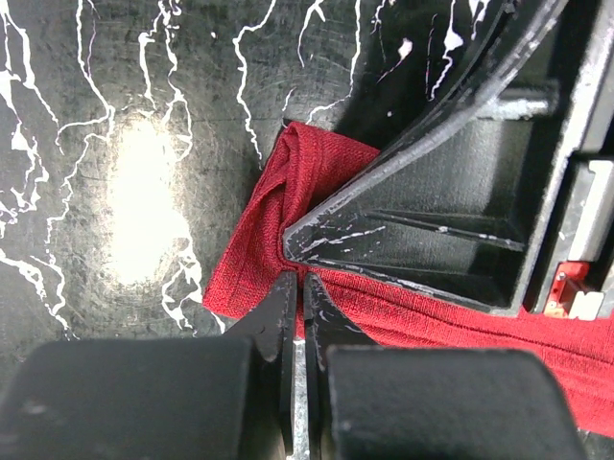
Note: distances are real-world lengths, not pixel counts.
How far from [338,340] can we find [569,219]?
7.1 centimetres

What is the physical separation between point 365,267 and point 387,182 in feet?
0.104

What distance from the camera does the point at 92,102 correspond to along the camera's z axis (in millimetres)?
136

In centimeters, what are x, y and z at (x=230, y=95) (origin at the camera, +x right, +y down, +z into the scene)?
(-3.0, -5.4, 14.4)

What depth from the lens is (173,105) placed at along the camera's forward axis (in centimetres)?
14.2

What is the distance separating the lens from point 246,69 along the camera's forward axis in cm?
14.3

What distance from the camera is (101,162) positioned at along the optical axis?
14.3 cm

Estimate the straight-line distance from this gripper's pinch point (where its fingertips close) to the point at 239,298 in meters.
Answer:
0.028

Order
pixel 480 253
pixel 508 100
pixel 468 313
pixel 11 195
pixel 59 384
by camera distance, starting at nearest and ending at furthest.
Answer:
pixel 59 384 < pixel 508 100 < pixel 480 253 < pixel 11 195 < pixel 468 313

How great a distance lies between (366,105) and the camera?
15.5cm

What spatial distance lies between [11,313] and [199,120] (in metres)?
0.112

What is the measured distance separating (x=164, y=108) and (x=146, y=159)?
21 millimetres

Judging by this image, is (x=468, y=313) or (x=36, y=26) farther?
(x=468, y=313)

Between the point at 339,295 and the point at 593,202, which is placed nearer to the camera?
the point at 593,202

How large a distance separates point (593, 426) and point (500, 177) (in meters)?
0.196

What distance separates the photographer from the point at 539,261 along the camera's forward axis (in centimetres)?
10.9

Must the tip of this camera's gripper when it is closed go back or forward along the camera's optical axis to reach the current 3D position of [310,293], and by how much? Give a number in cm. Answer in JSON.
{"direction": "back", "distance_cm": 3.1}

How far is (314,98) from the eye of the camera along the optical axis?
0.150 m

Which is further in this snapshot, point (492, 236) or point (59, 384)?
point (492, 236)

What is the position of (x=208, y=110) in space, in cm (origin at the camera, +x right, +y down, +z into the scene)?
(-3.9, -4.8, 14.5)

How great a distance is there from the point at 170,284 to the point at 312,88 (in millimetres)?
101

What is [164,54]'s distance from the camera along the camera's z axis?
13.6 centimetres

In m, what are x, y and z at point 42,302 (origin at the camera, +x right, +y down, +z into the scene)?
(-0.110, 0.029, 0.154)

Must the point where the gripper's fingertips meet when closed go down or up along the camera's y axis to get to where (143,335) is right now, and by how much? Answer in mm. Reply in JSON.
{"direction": "down", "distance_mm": 26}

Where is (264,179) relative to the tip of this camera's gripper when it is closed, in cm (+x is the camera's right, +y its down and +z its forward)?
(-1.6, -4.1, 0.2)

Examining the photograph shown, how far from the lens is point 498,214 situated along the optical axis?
0.374 ft

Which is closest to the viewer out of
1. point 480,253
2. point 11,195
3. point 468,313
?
point 480,253
